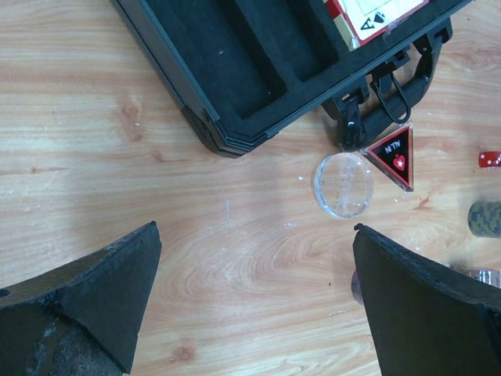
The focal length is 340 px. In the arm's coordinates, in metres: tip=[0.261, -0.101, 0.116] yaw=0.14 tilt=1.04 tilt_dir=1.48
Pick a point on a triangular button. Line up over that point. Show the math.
Triangular button: pixel (388, 153)
Going straight down, the gripper lands at: (201, 228)
Gap right in the image ≈ 0.174 m
Gap up in the image ≈ 0.072 m
Image right, in the arm's axes = (cos(yaw), sin(yaw)) = (cos(0.14), sin(0.14)) = (0.990, 0.140)
Image up, in the arm's axes = (-sin(yaw), cos(yaw)) = (-0.140, 0.990)
Move = gap right · image right + gap up · image up = 0.174 · (0.990, 0.140) + 0.072 · (-0.140, 0.990) = (0.162, 0.096) m
New position = tip + move = (0.261, -0.101) + (0.162, 0.096) = (0.423, -0.005) m
Length of the move = √(0.162² + 0.096²) = 0.188 m
Lined up before the move (within 0.02 m)? 0.188 ≥ 0.02, so no
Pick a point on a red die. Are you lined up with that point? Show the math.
Red die: pixel (491, 158)
Going straight down, the gripper lands at: (201, 228)
Gap right in the image ≈ 0.316 m
Gap up in the image ≈ 0.079 m
Image right, in the arm's axes = (cos(yaw), sin(yaw)) = (cos(0.14), sin(0.14)) = (0.990, 0.140)
Image up, in the arm's axes = (-sin(yaw), cos(yaw)) = (-0.140, 0.990)
Move = gap right · image right + gap up · image up = 0.316 · (0.990, 0.140) + 0.079 · (-0.140, 0.990) = (0.302, 0.122) m
New position = tip + move = (0.261, -0.101) + (0.302, 0.122) = (0.563, 0.021) m
Length of the move = √(0.302² + 0.122²) = 0.326 m
Lined up (within 0.02 m)? 0.326 ≥ 0.02, so no
